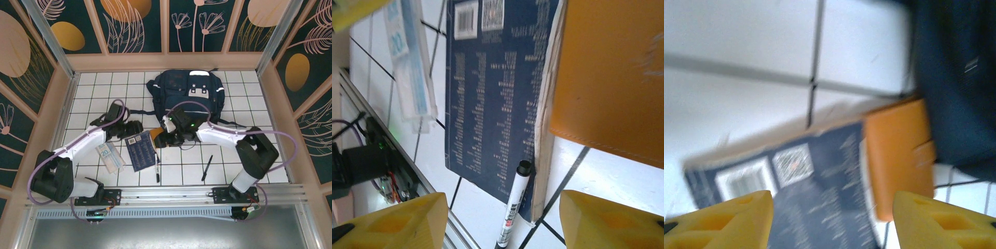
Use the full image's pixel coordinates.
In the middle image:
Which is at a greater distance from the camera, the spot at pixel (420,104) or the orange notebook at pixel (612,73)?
spot at pixel (420,104)
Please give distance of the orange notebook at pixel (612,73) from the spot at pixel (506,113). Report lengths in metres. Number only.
0.084
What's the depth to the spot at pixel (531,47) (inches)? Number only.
5.8
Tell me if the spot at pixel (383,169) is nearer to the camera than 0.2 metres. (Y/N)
N
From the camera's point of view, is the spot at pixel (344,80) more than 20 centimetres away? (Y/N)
Y
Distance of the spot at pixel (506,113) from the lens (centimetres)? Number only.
17.2
